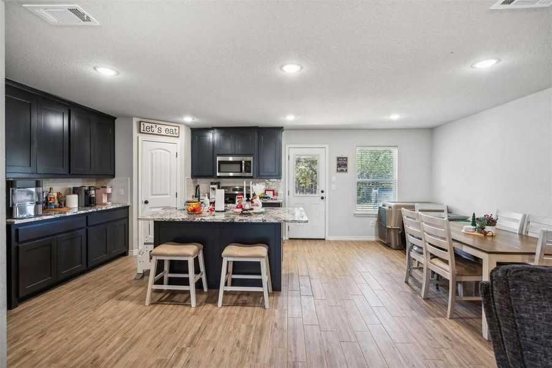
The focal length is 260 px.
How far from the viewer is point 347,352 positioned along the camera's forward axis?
2006 millimetres

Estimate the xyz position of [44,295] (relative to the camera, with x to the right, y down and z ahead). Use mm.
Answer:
(-2660, 1277, 2986)

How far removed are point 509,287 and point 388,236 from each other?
438 cm

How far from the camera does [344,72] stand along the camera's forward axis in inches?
101

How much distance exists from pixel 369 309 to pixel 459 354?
817 mm

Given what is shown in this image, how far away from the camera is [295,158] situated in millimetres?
5750

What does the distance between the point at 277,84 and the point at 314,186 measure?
315 centimetres

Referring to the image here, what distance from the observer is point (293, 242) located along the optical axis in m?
5.48

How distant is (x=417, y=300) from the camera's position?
2.86 metres

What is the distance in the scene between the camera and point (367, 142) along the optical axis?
564 cm

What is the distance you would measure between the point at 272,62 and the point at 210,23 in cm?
72

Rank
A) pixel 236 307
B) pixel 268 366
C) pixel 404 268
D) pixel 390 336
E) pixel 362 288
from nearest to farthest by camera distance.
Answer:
pixel 268 366, pixel 390 336, pixel 236 307, pixel 362 288, pixel 404 268

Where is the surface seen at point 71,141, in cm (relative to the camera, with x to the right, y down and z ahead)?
(-290, -60, 369)

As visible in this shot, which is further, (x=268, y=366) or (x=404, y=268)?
(x=404, y=268)

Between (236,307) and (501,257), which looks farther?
(236,307)

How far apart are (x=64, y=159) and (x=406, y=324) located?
457cm

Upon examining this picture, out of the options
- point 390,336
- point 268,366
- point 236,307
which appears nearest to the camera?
point 268,366

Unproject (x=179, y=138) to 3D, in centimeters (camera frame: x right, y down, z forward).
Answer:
(-191, -91, 517)

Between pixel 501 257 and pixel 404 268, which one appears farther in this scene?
pixel 404 268

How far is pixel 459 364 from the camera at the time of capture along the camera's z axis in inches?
73.9

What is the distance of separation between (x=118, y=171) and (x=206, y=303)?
3130 millimetres

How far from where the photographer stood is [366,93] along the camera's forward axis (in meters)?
3.21

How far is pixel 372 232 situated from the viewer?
5.66 m
